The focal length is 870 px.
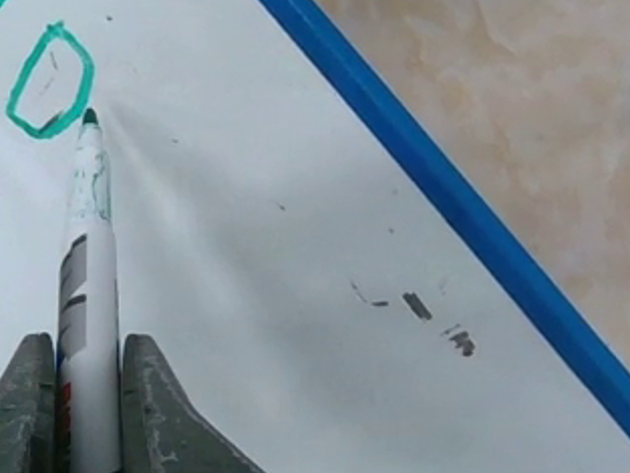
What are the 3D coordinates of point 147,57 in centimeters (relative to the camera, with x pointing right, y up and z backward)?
(-3.3, 3.6, -17.0)

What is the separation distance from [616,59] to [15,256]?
25.2 cm

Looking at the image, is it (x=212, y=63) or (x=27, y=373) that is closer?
(x=27, y=373)

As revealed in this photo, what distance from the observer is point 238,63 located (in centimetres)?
16.2

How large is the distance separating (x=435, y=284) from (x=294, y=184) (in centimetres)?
3.2

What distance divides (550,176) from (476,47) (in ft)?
0.186

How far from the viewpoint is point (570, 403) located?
165mm

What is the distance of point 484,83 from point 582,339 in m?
0.211

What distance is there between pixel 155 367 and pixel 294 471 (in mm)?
99

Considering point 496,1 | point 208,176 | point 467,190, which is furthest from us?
point 496,1

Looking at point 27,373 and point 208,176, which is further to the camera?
point 208,176

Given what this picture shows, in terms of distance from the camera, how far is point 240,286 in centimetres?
18.8

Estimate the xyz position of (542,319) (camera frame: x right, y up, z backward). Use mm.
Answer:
(37, -14, -159)

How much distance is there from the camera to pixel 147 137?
0.179 metres

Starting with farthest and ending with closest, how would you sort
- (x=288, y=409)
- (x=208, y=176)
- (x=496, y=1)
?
(x=496, y=1)
(x=288, y=409)
(x=208, y=176)

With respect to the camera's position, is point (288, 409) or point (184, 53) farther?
point (288, 409)

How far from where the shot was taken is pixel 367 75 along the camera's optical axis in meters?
0.154

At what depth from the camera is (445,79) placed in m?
0.351

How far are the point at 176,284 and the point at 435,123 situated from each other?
180 millimetres

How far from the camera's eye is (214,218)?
0.597 feet

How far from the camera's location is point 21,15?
0.180 metres

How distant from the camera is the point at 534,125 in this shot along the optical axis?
1.174 ft

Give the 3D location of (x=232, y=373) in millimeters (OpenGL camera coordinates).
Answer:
(-20, -31, -201)
